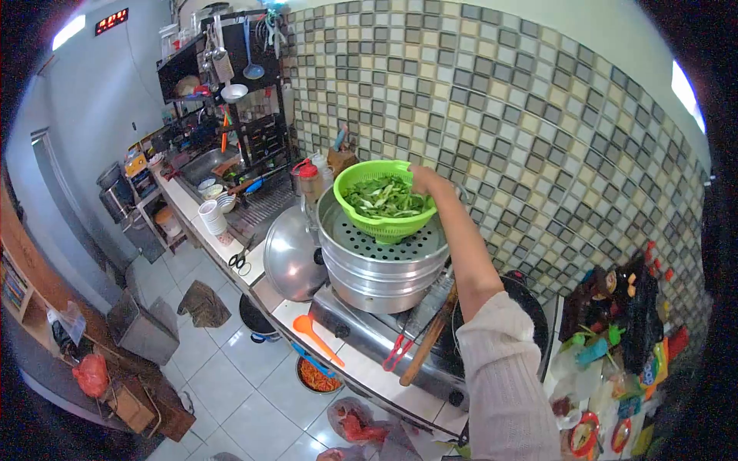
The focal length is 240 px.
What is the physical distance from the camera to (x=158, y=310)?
4.866 feet

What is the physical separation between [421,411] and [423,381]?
5.00 inches

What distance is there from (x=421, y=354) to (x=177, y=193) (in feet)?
7.870

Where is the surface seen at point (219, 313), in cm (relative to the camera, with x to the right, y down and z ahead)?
(-102.8, 55.5, 144.5)

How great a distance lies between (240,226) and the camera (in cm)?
85.4

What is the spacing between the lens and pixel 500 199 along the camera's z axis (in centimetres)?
62.1

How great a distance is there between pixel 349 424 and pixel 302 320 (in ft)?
2.124

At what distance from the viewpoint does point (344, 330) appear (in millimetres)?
687

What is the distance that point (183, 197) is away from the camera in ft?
5.804

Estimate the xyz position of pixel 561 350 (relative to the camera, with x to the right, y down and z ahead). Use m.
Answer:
(0.649, 0.363, 0.481)

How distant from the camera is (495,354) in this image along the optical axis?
0.193m

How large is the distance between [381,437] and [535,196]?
1331mm

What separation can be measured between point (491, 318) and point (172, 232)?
94.62 inches

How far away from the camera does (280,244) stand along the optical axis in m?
0.696

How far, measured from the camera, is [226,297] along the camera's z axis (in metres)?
1.529

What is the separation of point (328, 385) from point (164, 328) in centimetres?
145.5

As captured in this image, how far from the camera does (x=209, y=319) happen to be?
4.603 ft

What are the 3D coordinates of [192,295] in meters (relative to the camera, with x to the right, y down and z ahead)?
(-1.392, 0.479, 1.564)
